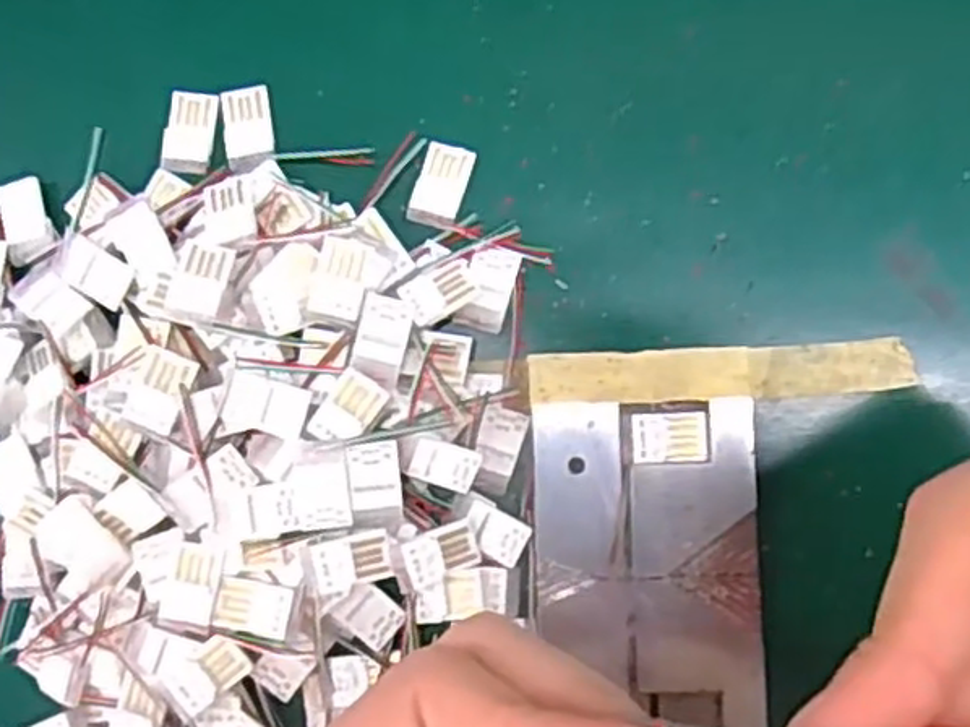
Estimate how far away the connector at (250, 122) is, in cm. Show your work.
Opposite edges: (241, 88), (252, 168)
Actual size ~ 2.0 cm
Apparent size = sqrt((252 - 241)**2 + (168 - 88)**2) = 81 px
Focal length ~ 1020 px
Depth = focal length * actual size / apparent size = 1020 * 2.0 / 81 = 25.2 cm
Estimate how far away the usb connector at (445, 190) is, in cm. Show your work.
Opposite edges: (453, 145), (425, 225)
Actual size ~ 2.0 cm
Apparent size = sqrt((453 - 425)**2 + (225 - 145)**2) = 85 px
Depth = focal length * actual size / apparent size = 1020 * 2.0 / 85 = 24.0 cm
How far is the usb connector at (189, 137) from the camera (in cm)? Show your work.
Opposite edges: (195, 92), (184, 174)
Actual size ~ 2.0 cm
Apparent size = sqrt((195 - 184)**2 + (174 - 92)**2) = 83 px
Depth = focal length * actual size / apparent size = 1020 * 2.0 / 83 = 24.6 cm
